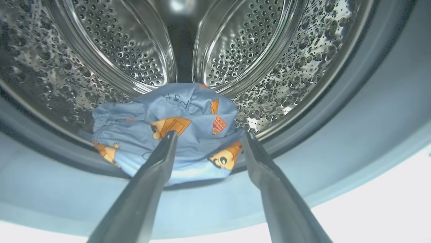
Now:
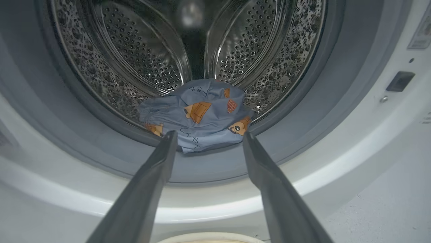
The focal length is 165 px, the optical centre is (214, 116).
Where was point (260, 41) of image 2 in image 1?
[260, 41]
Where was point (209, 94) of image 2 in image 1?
[190, 105]
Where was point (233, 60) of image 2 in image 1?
[227, 60]
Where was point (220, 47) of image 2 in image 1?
[213, 43]
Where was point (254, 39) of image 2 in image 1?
[254, 38]
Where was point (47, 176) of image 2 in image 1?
out of view
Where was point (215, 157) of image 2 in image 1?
[189, 194]
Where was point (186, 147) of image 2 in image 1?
hidden
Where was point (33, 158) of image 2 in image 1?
out of view
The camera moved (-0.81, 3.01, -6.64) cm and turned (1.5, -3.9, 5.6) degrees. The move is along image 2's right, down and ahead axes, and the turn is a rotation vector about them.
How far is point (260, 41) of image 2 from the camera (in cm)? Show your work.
Same point in image 1: (260, 41)
Lens distortion: small
Without the rotation = (260, 41) rotated by (-1.5, 3.9, -5.6) degrees = (264, 40)
Shift in x = 264 - 260 = 4 px, too small to triangulate
Estimated depth ≈ 44.1 cm
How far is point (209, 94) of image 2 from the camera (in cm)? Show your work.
Same point in image 1: (190, 105)
Lens distortion: small
Without the rotation = (190, 105) rotated by (-1.5, 3.9, -5.6) degrees = (201, 111)
Shift in y = 111 - 94 = 17 px
Pixels from centre = 111 - 116 = -5 px
Depth = (focal length · move down - pixels from centre · move ahead) / shift = (165 · 3.01 - (-5) · (-6.64)) / 17 = (496.65 - 33.2) / 17 = 463.45 / 17 = 27.3 cm
